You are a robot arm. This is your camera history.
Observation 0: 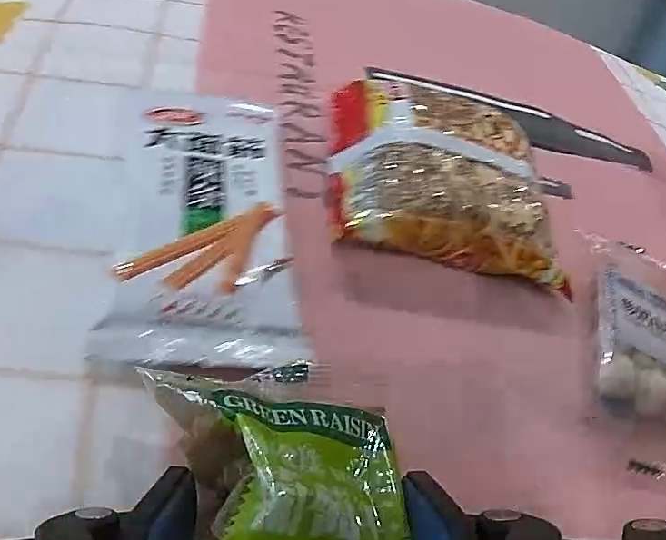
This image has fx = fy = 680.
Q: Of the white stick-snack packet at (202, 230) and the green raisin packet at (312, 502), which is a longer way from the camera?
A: The white stick-snack packet is farther.
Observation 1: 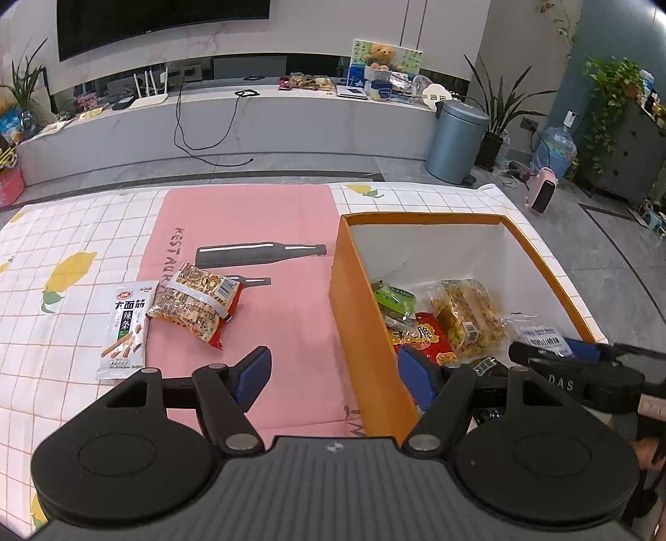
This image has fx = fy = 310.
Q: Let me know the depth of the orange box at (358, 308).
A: Looks like 9.9 in.
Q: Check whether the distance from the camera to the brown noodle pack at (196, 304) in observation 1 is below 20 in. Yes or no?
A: yes
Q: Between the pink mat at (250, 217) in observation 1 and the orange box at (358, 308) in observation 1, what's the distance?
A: Estimated: 10.8 in.
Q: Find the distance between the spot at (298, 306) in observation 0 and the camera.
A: Depth: 8.4 in.
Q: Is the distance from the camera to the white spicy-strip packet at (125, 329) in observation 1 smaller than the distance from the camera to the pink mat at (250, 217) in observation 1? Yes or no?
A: yes
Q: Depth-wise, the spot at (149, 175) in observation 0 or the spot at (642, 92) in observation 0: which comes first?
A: The spot at (149, 175) in observation 0 is closer to the camera.
